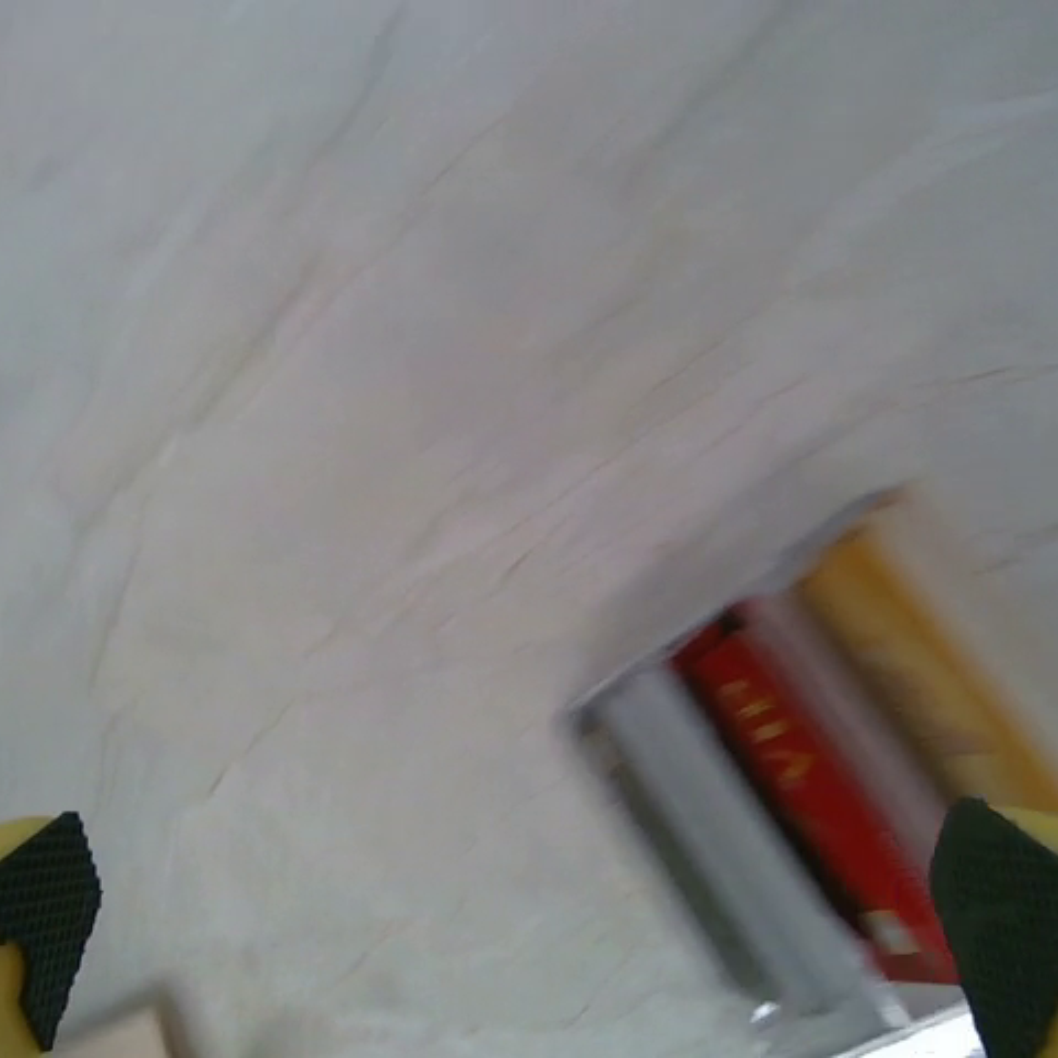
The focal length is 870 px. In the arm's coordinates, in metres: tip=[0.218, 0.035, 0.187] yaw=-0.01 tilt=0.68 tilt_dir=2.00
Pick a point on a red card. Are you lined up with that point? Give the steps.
Red card: pixel (803, 801)
Going straight down, the gripper lands at: (686, 747)
Offset right in the picture ≈ 0.026 m
Offset up in the picture ≈ -0.013 m
Picture right, in the arm's axes = (cos(yaw), sin(yaw)) = (cos(-0.01), sin(-0.01)) = (1.000, -0.010)
Picture up, in the arm's axes = (-sin(yaw), cos(yaw)) = (0.010, 1.000)
Move = offset right × picture right + offset up × picture up = 0.026 × (1.000, -0.010) + (-0.013) × (0.010, 1.000) = (0.026, -0.013) m
Goal = tip + move = (0.218, 0.035) + (0.026, -0.013) = (0.244, 0.022) m
Length of the move = √(0.026² + (-0.013)²) = 0.029 m
Lined up (within 0.02 m)? 0.029 ≥ 0.02, so no
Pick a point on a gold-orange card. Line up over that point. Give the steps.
Gold-orange card: pixel (920, 673)
Going straight down, the gripper lands at: (686, 747)
Offset right in the picture ≈ 0.053 m
Offset up in the picture ≈ 0.017 m
Picture right, in the arm's axes = (cos(yaw), sin(yaw)) = (cos(-0.01), sin(-0.01)) = (1.000, -0.010)
Picture up, in the arm's axes = (-sin(yaw), cos(yaw)) = (0.010, 1.000)
Move = offset right × picture right + offset up × picture up = 0.053 × (1.000, -0.010) + 0.017 × (0.010, 1.000) = (0.053, 0.016) m
Goal = tip + move = (0.218, 0.035) + (0.053, 0.016) = (0.271, 0.051) m
Length of the move = √(0.053² + 0.016²) = 0.055 m
Lined up already (within 0.02 m)? 0.055 ≥ 0.02, so no
